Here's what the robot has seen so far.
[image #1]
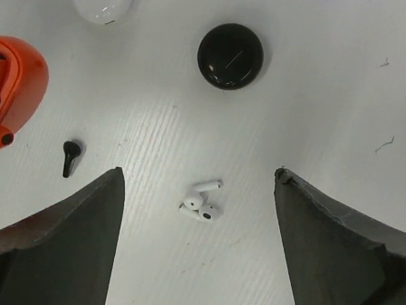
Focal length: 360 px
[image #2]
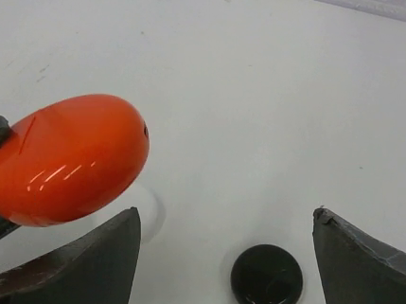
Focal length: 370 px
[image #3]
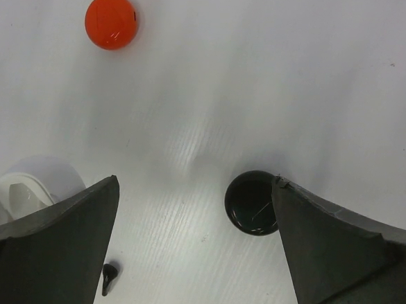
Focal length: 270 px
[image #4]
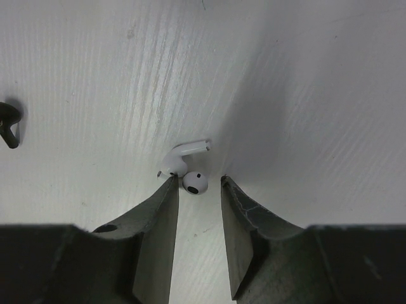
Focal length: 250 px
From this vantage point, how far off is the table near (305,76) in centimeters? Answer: 12.1 centimetres.
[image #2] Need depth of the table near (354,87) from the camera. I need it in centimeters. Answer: 37.2 centimetres.
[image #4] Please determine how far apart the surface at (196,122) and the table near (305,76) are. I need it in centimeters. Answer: 6.1 centimetres.
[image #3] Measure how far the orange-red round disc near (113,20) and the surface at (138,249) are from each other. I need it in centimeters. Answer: 20.5 centimetres.
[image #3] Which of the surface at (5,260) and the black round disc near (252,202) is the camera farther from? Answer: The black round disc near (252,202).
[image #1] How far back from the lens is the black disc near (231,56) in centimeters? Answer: 25.3 centimetres.
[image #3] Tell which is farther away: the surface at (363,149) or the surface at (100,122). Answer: The surface at (100,122).
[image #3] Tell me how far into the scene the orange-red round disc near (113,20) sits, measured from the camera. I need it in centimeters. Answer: 23.1 centimetres.
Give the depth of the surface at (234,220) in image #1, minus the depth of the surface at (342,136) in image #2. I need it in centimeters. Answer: -4.4 centimetres.
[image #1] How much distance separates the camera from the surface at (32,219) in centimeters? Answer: 9.3 centimetres.
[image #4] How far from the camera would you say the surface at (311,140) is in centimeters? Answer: 13.4 centimetres.
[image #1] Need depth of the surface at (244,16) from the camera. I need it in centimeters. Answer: 26.7 centimetres.
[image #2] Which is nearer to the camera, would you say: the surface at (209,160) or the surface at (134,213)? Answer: The surface at (134,213).
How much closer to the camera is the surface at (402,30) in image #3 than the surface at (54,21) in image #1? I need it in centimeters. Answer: 10.6 centimetres.
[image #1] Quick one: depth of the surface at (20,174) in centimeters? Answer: 32.0 centimetres.
